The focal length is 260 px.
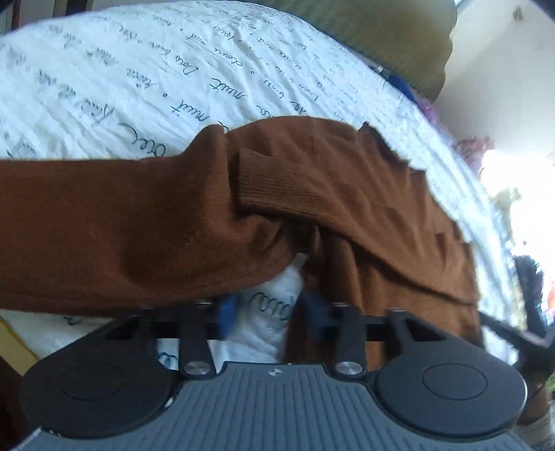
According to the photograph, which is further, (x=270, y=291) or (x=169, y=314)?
(x=270, y=291)

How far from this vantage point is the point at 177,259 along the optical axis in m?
0.135

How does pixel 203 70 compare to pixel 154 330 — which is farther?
pixel 203 70

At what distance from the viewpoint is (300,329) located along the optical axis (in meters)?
0.165

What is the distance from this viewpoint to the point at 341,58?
54.8 cm

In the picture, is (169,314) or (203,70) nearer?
(169,314)

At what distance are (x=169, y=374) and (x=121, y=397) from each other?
15 mm

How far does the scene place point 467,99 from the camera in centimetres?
159.6

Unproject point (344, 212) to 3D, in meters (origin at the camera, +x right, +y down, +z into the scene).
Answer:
(0.060, -0.018, 0.211)

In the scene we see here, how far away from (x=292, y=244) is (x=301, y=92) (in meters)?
0.265

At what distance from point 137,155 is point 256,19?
0.477 meters

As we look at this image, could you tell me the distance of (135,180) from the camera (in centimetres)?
14.7

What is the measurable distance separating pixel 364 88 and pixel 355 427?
2.164 feet

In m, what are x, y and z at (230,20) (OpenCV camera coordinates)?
(-0.079, -0.398, 0.354)

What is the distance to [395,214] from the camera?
10.89 inches

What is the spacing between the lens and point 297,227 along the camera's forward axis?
19.0 centimetres

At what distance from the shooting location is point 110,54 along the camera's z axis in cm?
18.7

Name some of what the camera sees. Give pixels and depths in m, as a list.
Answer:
- ribbed cuff [278, 180]: 0.190 m
- white cover [139, 69]: 0.202 m
- brown sweater [139, 226]: 0.138 m
